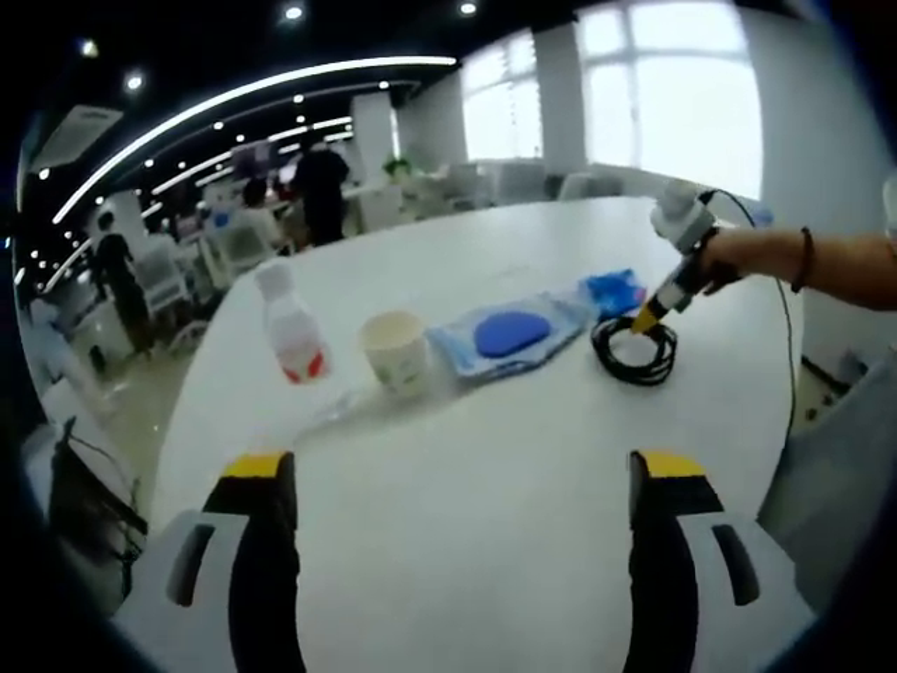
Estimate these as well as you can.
Prompt: To crop away whatever lies beyond the paper cup at pixel 397,351, on the side opposite the blue wipes pack at pixel 611,292, which edge of the image would you trim, left or right?
Response: Left.

Prompt: If the blue wipes pack at pixel 611,292 slid steadily rightward across the picture while the red label at pixel 304,368 stayed put, would their side-to-side gap shrink at first?
Response: No.

Prompt: In a depth map from this camera where larger values mean farther, would the blue wipes pack at pixel 611,292 have a larger value than the paper cup at pixel 397,351?
Response: Yes.

Prompt: Dragging both straight at the camera, does the paper cup at pixel 397,351 reach it after the blue wipes pack at pixel 611,292?
Response: No.

